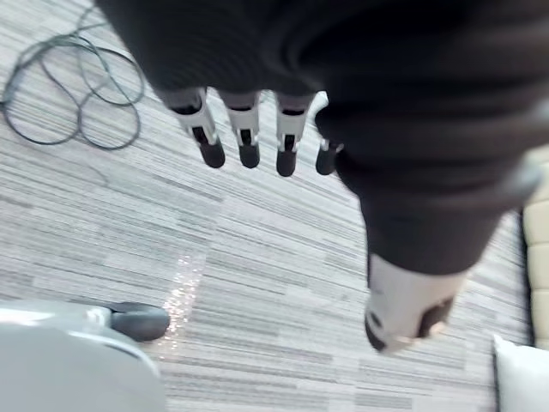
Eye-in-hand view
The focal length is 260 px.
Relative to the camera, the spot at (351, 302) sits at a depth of 719 millimetres.
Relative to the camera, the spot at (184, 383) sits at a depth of 518 millimetres.
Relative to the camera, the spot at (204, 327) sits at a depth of 554 millimetres.
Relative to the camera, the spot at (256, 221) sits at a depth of 652 millimetres.
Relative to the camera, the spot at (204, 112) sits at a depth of 114 millimetres.
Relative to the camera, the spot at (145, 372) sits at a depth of 235 millimetres.
